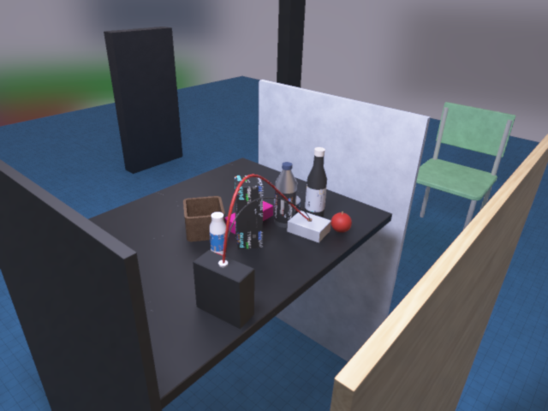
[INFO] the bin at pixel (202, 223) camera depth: 1.16 m
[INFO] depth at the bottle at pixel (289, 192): 1.21 m
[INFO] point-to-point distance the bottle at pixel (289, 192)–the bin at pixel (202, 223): 0.26 m
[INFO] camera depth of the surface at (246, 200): 1.09 m
